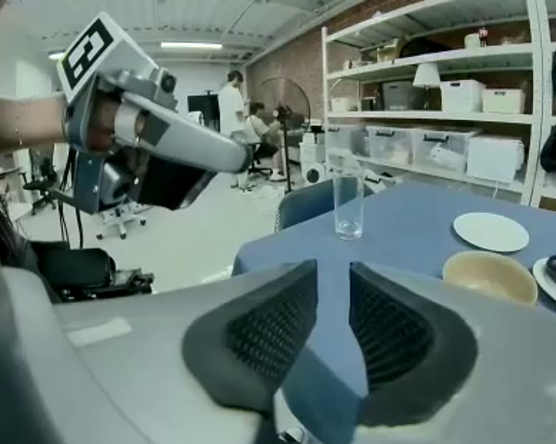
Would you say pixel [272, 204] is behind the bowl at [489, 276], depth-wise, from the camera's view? yep
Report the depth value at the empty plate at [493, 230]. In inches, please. 12.1
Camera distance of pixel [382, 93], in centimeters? 142.2
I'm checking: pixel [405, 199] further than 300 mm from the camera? yep
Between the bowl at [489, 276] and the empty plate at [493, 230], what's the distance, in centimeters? 18.2
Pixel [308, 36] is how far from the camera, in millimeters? 2721
